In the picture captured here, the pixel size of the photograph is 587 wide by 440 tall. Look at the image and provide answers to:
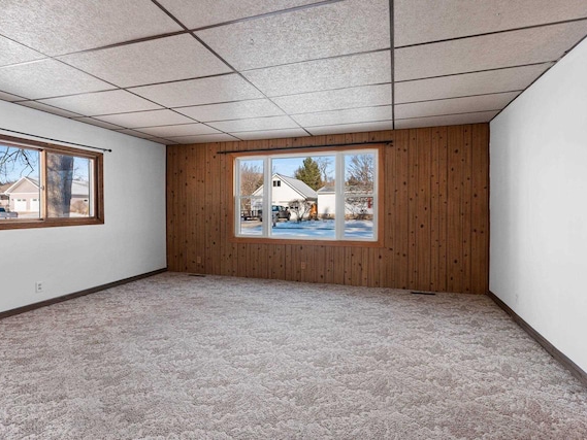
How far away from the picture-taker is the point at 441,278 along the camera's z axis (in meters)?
4.65

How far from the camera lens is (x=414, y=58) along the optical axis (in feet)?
8.20

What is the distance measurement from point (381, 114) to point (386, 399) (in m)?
3.15

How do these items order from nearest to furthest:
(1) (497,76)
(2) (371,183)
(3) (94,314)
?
(1) (497,76), (3) (94,314), (2) (371,183)

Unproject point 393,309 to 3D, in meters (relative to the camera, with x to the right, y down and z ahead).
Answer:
(1.17, 1.05, 3.87)

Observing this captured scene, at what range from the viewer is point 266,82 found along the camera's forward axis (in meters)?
3.01

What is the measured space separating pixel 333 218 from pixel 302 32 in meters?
3.41

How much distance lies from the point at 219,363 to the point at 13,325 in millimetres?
2397

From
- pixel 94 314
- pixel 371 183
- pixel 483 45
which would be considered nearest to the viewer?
pixel 483 45

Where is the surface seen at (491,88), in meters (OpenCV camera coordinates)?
(1.89, -1.26, 3.13)

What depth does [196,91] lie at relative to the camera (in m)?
3.23

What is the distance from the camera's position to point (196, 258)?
19.7ft

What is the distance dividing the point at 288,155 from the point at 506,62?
3.36m

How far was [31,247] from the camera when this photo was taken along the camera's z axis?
3947 millimetres

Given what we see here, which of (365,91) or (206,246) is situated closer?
(365,91)

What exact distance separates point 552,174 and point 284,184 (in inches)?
144

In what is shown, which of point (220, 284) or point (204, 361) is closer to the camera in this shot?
point (204, 361)

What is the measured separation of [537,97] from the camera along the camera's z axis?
2926mm

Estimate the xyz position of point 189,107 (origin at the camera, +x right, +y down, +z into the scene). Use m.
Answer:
(-1.17, -1.26, 3.78)

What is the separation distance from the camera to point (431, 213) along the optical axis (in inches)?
184

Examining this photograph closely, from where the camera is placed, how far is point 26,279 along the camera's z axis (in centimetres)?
389

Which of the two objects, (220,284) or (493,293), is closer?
(493,293)

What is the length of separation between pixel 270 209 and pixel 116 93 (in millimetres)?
2867
